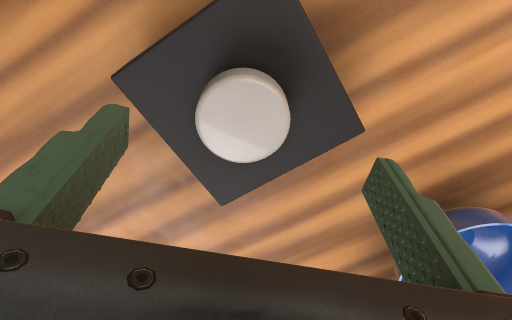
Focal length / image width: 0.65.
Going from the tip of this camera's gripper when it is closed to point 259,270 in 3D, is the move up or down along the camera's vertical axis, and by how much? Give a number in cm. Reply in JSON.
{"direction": "down", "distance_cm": 2.5}

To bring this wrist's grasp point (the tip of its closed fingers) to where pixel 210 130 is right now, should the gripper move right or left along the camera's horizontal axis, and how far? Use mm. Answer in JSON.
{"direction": "left", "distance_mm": 28}

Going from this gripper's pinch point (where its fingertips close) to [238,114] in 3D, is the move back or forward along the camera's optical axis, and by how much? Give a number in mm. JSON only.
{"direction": "forward", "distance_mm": 53}

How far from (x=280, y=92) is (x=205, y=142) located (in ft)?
0.19

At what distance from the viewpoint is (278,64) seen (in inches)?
8.66

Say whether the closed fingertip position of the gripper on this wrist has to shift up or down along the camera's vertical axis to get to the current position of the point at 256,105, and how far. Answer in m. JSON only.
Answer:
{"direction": "up", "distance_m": 0.029}

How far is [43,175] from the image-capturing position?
0.09 metres

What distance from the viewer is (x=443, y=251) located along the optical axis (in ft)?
0.34

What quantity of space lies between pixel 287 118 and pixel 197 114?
2.18 inches

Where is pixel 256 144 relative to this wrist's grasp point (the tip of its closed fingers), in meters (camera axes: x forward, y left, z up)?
(0.063, -0.001, 0.006)

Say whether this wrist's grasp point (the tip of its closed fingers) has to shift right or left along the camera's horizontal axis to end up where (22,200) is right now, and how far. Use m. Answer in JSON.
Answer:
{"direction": "left", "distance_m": 0.056}

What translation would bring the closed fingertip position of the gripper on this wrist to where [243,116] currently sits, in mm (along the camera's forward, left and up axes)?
(53, 7, 23)

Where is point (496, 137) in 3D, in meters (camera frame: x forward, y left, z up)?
(0.316, -0.227, 0.021)

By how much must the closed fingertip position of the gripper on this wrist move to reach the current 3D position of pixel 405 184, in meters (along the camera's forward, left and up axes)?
(-0.017, -0.061, -0.014)

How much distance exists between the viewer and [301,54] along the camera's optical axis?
8.54 inches

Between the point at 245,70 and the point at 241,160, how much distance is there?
5.8 centimetres

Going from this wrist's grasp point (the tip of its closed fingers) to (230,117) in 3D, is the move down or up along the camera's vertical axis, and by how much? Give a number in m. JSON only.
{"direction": "up", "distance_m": 0.022}

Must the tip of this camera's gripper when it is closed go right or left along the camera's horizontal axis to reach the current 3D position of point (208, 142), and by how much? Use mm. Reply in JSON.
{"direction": "left", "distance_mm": 30}

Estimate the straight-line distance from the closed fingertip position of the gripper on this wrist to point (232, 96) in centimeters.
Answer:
5.9

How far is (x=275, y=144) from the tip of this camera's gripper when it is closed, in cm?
6.5
